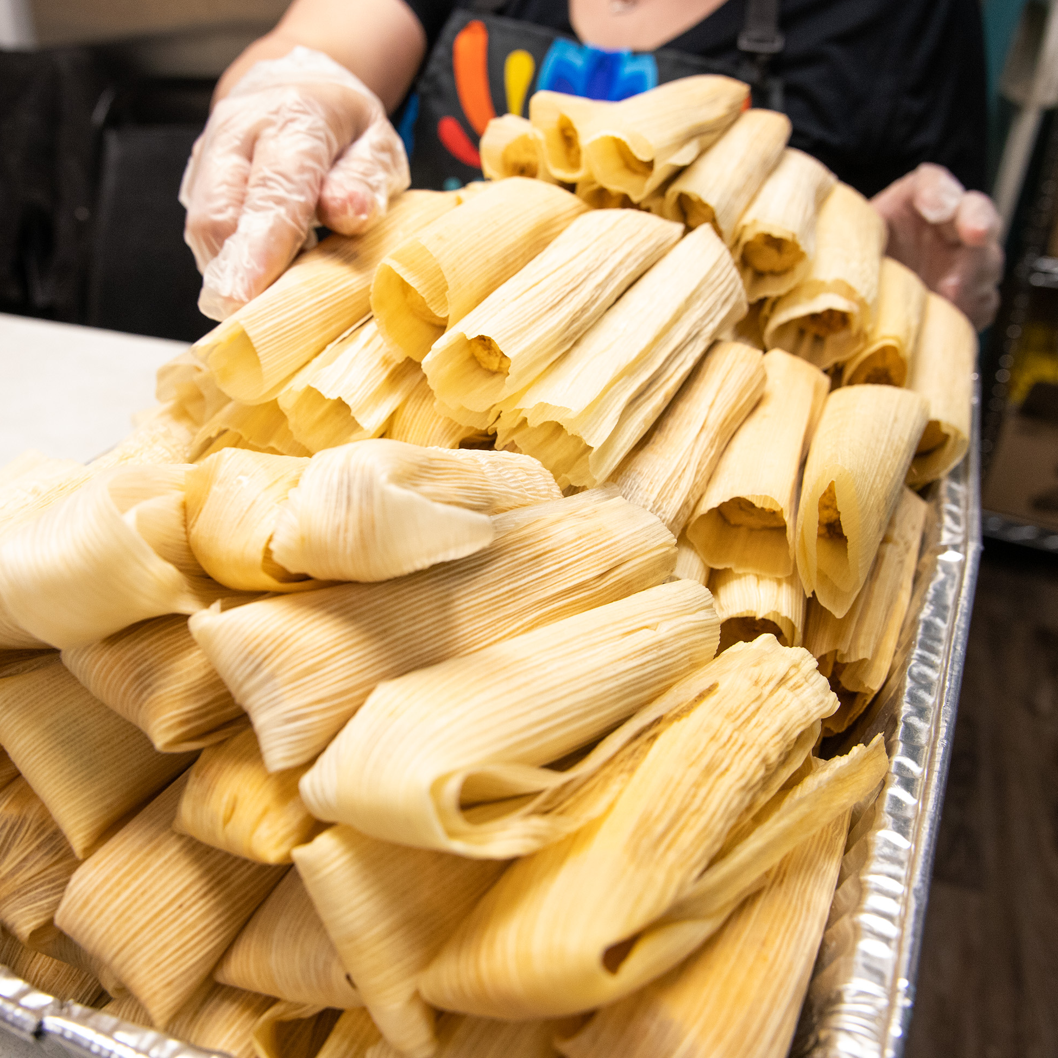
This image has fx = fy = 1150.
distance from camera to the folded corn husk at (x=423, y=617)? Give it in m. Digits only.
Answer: 0.372
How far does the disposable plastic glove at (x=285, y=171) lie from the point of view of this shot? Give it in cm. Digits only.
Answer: 54.8
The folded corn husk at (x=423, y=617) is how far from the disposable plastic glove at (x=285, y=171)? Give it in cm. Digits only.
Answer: 27.1
